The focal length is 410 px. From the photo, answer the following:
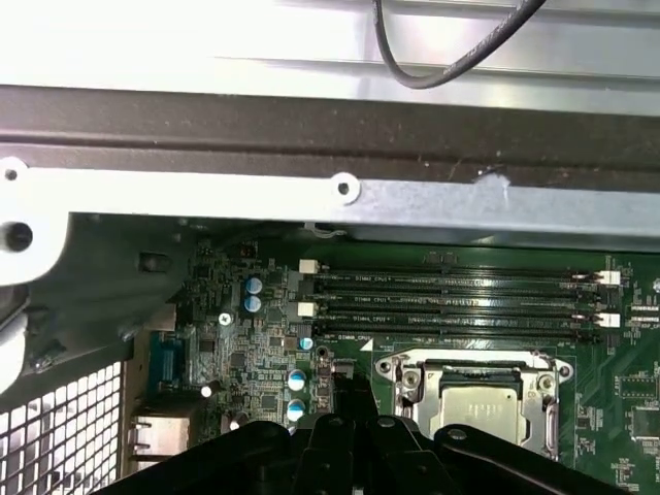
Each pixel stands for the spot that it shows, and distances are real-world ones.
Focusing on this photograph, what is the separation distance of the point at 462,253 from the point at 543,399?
85mm

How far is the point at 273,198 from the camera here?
0.207 feet

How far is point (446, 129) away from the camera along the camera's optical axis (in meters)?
0.062

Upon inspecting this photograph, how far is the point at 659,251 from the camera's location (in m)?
0.211

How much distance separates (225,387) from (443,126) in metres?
0.187

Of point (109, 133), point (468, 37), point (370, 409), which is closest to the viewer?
point (109, 133)

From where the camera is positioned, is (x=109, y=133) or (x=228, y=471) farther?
(x=228, y=471)

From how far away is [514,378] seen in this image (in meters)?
0.210

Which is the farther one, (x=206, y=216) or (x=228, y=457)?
(x=228, y=457)

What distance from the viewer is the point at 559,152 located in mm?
63

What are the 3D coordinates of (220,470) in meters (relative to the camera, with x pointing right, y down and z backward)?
(-0.023, 0.046, -0.086)

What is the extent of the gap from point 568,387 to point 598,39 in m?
0.209

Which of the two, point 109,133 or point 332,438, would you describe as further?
point 332,438

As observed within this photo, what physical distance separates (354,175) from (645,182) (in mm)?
46

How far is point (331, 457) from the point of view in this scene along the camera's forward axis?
89 mm

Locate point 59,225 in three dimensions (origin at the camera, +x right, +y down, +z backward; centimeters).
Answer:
(-4.2, -0.5, -6.3)

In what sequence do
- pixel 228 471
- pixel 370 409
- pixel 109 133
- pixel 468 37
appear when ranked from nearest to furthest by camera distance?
pixel 109 133 < pixel 228 471 < pixel 370 409 < pixel 468 37

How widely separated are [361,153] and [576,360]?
0.695 ft

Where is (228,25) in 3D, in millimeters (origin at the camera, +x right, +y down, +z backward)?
(-60, -139, -244)

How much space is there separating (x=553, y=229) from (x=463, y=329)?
159 mm

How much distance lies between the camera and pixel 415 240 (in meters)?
0.216

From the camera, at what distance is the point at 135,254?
11.9 centimetres

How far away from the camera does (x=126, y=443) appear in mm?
175
